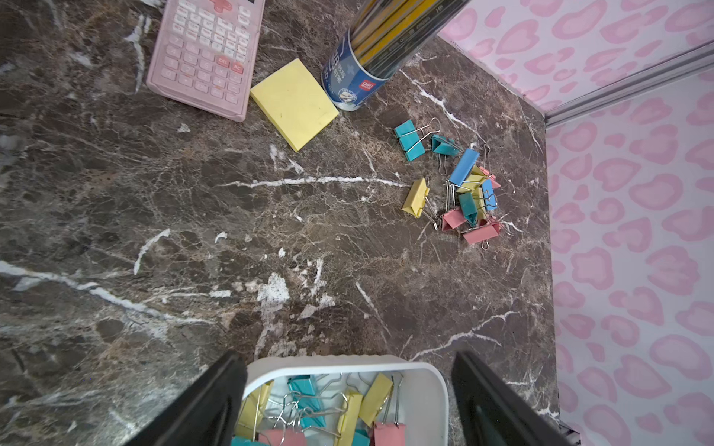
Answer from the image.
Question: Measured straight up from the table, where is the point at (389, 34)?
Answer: Its height is 0.114m.

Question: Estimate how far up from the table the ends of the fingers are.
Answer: The tips are 0.186m up.

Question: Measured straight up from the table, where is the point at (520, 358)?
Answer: It's 0.000m up.

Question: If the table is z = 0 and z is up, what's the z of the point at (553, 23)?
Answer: Its height is 0.104m.

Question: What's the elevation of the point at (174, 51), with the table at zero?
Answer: It's 0.017m up.

